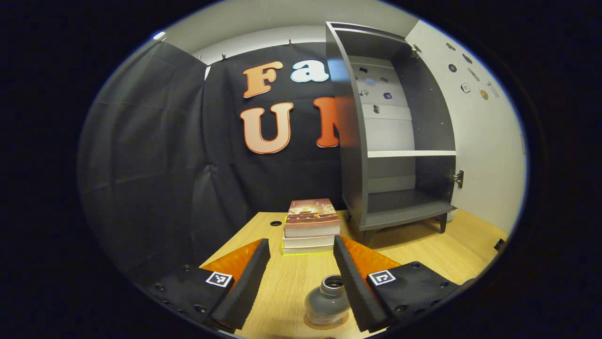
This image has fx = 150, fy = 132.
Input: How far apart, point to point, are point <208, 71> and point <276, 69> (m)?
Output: 0.530 m
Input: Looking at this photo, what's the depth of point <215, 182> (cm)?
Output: 81.7 cm
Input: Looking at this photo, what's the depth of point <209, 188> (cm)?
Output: 77.9 cm
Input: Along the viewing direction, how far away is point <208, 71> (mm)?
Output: 707 mm
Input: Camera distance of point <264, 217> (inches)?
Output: 29.6 in
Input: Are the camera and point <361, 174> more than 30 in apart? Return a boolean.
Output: false
